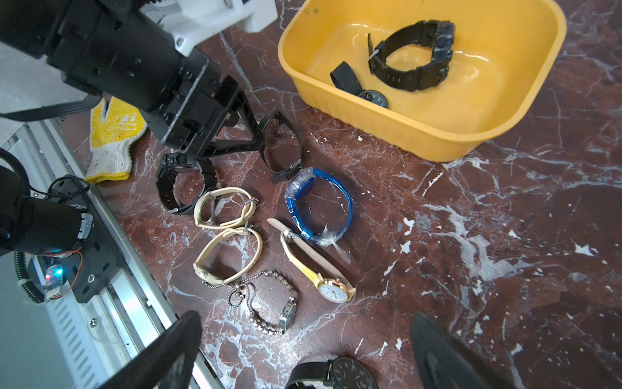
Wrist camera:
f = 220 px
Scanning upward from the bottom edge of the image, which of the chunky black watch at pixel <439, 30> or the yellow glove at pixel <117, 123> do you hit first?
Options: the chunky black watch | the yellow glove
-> the yellow glove
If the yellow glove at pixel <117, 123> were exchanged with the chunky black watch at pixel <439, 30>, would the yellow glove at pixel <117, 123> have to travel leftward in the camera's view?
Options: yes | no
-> no
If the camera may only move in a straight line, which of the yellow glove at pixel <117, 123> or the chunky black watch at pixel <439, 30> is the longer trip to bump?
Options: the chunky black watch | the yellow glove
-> the yellow glove
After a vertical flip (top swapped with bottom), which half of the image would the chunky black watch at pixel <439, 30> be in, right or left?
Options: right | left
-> right
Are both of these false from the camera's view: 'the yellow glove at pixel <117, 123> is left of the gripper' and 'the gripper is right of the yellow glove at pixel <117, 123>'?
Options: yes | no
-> no
